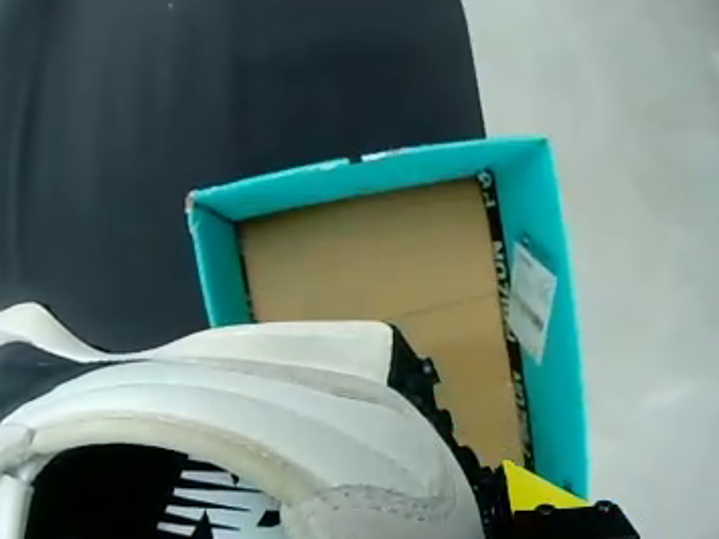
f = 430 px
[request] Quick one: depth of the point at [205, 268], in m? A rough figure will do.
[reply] 0.30 metres
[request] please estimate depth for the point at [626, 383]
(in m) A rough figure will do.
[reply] 1.35 metres
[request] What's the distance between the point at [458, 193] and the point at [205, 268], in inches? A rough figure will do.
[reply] 11 inches
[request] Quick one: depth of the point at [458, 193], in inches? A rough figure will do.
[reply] 18 inches
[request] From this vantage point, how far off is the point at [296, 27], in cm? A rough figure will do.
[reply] 45 centimetres
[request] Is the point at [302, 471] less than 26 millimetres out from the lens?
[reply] no
